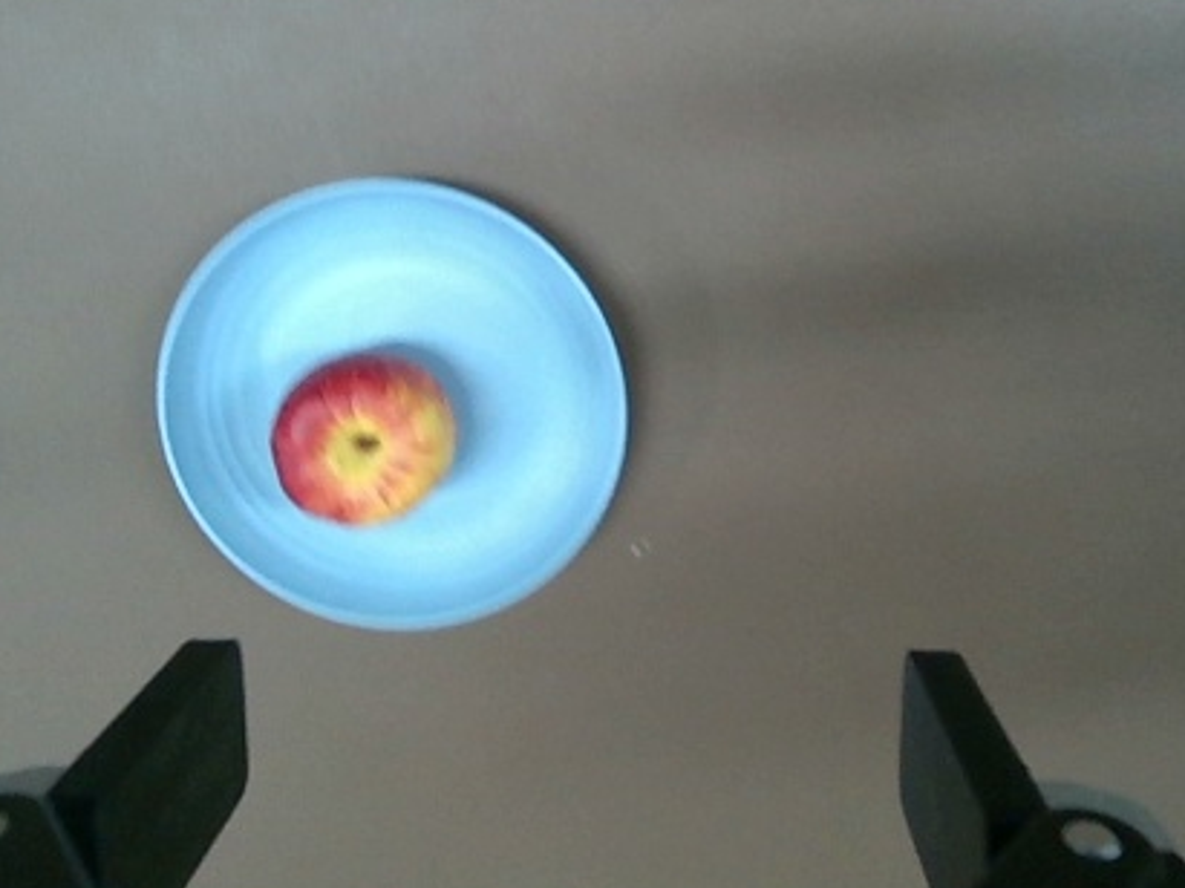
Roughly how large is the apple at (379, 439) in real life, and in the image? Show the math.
Physical size ≈ 7.1 cm
Edges: (272, 439), (454, 439)
Apparent size = 454 − 272 = 182 px
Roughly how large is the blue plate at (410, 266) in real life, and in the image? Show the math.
Physical size ≈ 19.8 cm
Edges: (160, 403), (624, 403)
Apparent size = 624 − 160 = 464 px
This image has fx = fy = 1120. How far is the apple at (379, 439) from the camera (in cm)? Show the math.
Depth = focal length × physical size ÷ apparent size = 1120 × 7.1 ÷ 182 = 43.7 cm
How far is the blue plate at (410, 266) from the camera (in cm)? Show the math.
Depth = focal length × physical size ÷ apparent size = 1120 × 19.8 ÷ 464 = 47.8 cm
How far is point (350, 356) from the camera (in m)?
0.491
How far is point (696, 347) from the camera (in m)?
0.501
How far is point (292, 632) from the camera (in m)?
0.523
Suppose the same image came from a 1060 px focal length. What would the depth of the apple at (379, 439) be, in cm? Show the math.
Depth = focal length × physical size ÷ apparent size = 1060 × 7.1 ÷ 182 = 41.4 cm
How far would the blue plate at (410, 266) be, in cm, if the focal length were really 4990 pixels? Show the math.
Depth = focal length × physical size ÷ apparent size = 4990 × 19.8 ÷ 464 = 212.9 cm
